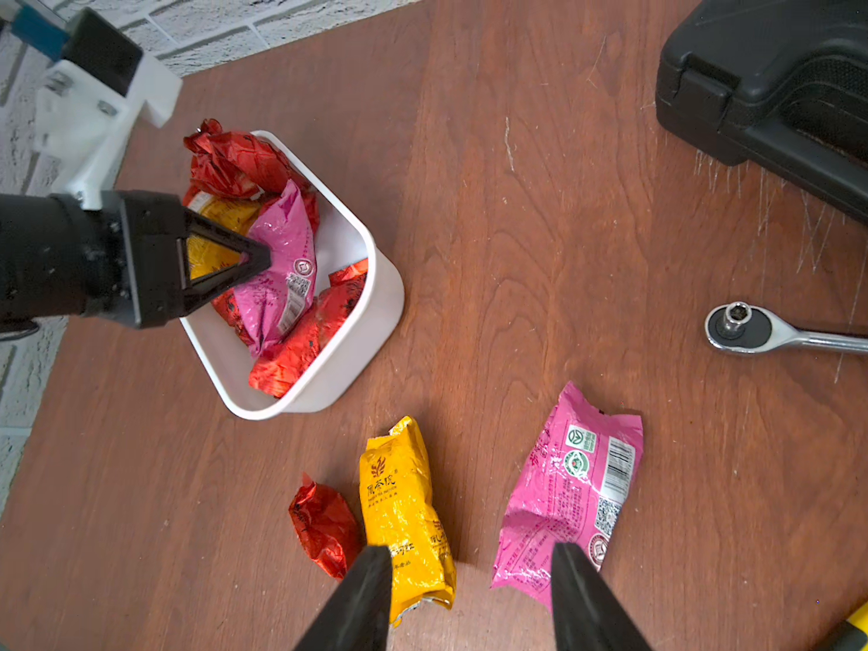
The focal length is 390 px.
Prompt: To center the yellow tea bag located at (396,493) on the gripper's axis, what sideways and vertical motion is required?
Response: left by 5.3 cm, down by 10.5 cm

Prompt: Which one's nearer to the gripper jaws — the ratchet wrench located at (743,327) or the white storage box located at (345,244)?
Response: ratchet wrench

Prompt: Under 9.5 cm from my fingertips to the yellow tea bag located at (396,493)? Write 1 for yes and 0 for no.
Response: 0

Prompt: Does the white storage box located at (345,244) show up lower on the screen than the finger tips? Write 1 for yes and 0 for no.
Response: 0

